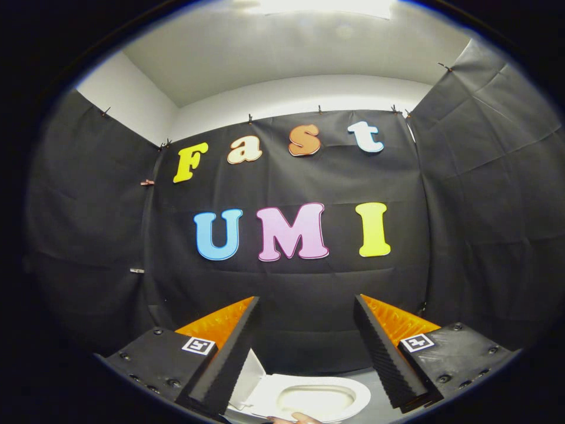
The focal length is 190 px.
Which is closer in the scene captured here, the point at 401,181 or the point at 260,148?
the point at 401,181

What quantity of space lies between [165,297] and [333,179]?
142.1 centimetres

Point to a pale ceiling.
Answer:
(292, 53)

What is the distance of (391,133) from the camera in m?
1.022

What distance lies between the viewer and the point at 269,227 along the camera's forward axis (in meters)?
1.000

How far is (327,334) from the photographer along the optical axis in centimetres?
76.0

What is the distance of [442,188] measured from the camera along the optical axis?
2.391 ft

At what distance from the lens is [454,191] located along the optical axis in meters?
0.645

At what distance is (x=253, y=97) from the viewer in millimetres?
1642

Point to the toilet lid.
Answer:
(249, 377)

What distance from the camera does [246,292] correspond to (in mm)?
921

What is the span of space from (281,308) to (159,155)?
6.016ft

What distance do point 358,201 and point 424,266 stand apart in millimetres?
529

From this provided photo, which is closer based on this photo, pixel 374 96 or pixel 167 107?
pixel 374 96

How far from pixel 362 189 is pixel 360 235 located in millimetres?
286

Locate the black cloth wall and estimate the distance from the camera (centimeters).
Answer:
(303, 282), 86.4 centimeters

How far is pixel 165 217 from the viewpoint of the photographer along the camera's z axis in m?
1.223

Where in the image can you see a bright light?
[321, 7]

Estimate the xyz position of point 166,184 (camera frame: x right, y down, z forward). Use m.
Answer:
(-0.942, -0.257, 1.339)

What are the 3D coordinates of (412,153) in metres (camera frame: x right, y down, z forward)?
(0.779, -0.429, 0.935)

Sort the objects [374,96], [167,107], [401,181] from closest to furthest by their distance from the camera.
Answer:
[401,181] → [374,96] → [167,107]
